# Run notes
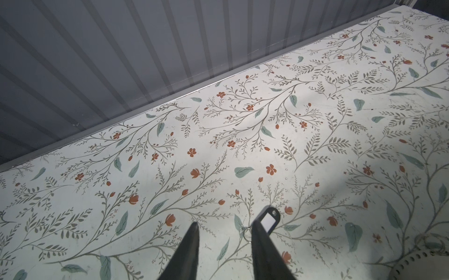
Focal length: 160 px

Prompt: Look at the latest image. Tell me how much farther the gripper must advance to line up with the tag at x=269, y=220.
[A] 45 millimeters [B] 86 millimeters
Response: B

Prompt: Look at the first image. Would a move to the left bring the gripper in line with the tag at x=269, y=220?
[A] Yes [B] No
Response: B

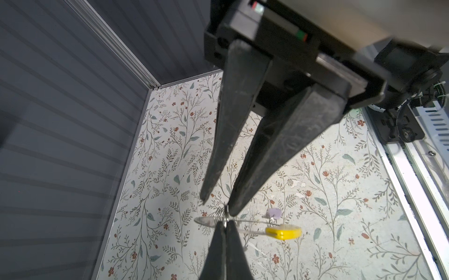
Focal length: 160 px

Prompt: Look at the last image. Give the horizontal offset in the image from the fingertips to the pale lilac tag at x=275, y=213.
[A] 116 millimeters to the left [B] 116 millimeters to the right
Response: B

